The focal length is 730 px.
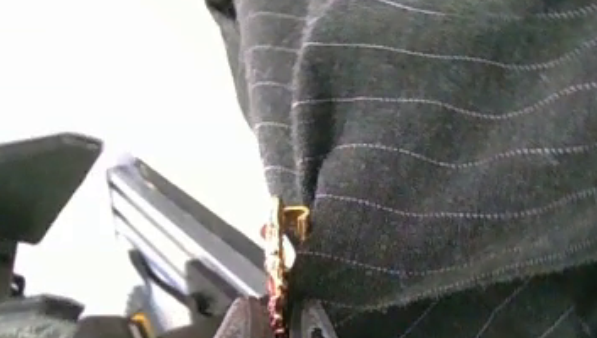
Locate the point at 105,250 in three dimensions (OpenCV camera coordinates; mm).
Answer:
(-209, 89, 791)

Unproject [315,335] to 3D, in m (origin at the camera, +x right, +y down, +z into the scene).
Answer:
(0.003, 0.026, 0.112)

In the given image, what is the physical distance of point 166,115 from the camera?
591mm

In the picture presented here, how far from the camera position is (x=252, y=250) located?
0.51 m

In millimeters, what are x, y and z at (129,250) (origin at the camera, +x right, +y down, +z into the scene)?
(-180, 88, 781)

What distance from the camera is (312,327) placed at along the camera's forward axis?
117 millimetres

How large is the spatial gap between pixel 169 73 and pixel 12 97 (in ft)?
0.71

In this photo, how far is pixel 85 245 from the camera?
77.8 centimetres

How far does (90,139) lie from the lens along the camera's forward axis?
9.77 inches

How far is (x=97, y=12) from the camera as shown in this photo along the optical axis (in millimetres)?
711

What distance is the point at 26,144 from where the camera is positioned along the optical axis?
0.25 metres

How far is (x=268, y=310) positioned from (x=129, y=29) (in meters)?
0.53

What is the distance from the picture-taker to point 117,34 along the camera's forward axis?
0.64 m

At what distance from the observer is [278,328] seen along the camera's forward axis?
12.2cm
